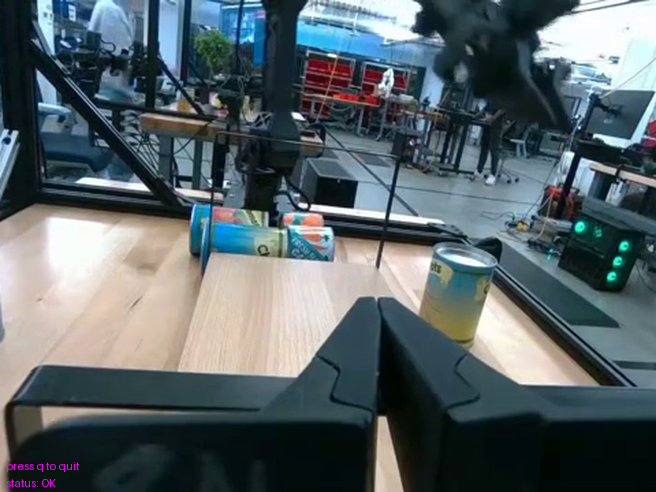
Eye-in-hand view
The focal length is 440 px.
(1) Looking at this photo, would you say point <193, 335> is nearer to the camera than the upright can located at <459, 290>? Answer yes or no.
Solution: Yes
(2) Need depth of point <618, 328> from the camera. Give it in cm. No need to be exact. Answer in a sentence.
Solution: From the viewpoint of this photo, point <618, 328> is 269 cm away.
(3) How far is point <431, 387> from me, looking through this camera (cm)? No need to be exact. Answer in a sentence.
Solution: The camera sees point <431, 387> at a depth of 6 cm.
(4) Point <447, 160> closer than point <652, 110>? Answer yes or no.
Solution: No
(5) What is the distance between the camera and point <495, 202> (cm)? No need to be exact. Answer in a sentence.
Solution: Point <495, 202> appears at a camera distance of 482 cm.
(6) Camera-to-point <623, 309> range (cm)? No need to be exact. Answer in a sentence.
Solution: The photo places point <623, 309> at a depth of 300 cm.
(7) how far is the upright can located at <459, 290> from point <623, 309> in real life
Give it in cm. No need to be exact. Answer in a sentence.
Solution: The straight-line distance between point <623, 309> and the upright can located at <459, 290> is 321 cm.
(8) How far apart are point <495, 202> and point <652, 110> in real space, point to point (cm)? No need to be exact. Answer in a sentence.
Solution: A straight line from point <495, 202> to point <652, 110> would be 173 cm long.
